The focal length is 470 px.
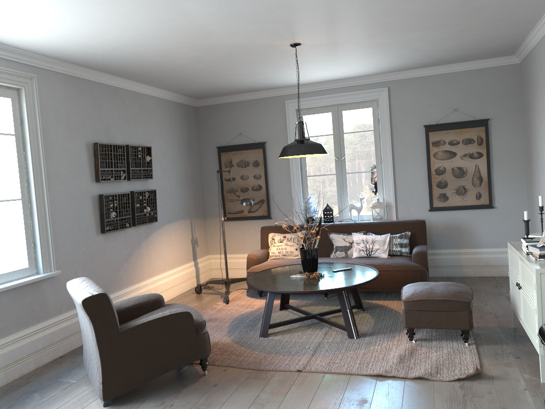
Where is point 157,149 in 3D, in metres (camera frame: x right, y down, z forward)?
(-1.49, -0.68, 6.15)

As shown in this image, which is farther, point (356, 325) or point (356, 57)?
point (356, 57)

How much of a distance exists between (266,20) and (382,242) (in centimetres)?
298

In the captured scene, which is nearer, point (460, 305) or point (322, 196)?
point (460, 305)

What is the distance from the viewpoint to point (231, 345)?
165 inches

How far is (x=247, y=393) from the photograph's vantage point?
3.27 meters

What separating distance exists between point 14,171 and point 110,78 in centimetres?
157

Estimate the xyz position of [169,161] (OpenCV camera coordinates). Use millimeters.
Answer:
(-1398, -547, 6408)

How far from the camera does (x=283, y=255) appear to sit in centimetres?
605

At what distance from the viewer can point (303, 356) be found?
151 inches

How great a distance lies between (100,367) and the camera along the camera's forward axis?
3.19 meters

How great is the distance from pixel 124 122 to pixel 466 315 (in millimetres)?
4135

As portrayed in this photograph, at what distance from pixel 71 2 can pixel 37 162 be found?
5.40 feet

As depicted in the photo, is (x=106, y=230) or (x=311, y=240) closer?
(x=311, y=240)

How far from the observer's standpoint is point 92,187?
4.93 meters

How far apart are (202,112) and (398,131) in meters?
2.94

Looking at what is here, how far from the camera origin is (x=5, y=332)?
151 inches

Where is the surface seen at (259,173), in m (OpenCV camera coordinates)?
(-0.18, -0.41, 6.95)

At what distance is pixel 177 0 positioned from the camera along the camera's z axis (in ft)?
10.6

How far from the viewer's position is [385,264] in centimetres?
525

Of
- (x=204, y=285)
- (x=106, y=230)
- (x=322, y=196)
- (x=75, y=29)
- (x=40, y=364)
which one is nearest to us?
(x=75, y=29)

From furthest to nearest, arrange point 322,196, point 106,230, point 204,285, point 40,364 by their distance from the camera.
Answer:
point 322,196 → point 204,285 → point 106,230 → point 40,364

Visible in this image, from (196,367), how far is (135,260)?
2106 mm
